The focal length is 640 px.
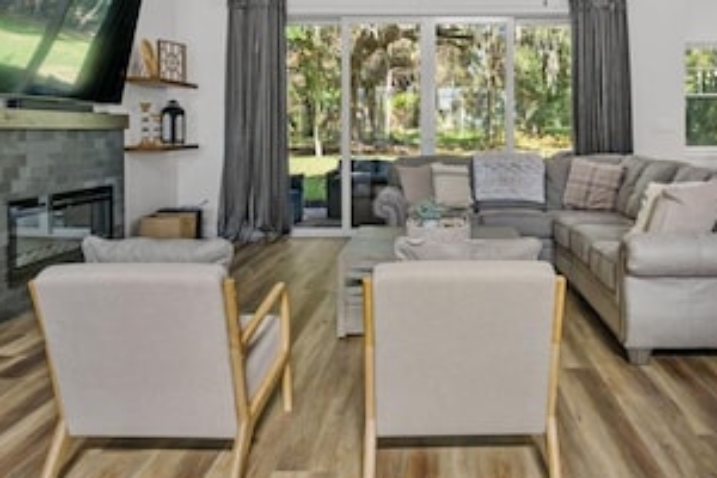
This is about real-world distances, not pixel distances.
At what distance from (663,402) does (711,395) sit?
24 cm

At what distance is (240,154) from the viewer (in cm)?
654

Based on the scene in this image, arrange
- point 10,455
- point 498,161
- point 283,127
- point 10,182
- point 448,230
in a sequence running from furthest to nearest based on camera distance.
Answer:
point 283,127 → point 498,161 → point 10,182 → point 448,230 → point 10,455

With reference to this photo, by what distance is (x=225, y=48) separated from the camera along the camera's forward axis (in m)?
6.46

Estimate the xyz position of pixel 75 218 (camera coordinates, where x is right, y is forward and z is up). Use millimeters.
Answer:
(-1963, 4937, 196)

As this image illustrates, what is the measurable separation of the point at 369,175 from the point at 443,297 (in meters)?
4.94

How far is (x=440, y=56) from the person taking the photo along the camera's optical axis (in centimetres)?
641

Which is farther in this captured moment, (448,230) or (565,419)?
(448,230)

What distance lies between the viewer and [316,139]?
6.76 m

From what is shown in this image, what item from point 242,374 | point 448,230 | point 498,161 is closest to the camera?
point 242,374

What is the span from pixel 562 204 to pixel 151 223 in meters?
3.55

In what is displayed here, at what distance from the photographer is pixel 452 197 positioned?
212 inches

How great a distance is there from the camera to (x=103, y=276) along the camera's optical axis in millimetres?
1978

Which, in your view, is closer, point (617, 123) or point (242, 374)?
point (242, 374)

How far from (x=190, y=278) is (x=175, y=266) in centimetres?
7

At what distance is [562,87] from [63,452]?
5383 mm

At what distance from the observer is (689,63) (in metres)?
7.55

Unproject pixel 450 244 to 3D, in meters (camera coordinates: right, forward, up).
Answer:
(0.39, 2.63, -0.01)

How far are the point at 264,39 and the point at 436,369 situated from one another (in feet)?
16.4

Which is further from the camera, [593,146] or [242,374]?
[593,146]

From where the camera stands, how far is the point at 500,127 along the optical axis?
254 inches

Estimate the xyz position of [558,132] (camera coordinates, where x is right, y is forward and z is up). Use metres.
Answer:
(2.08, 6.34, 1.11)

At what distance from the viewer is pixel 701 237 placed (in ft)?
9.69
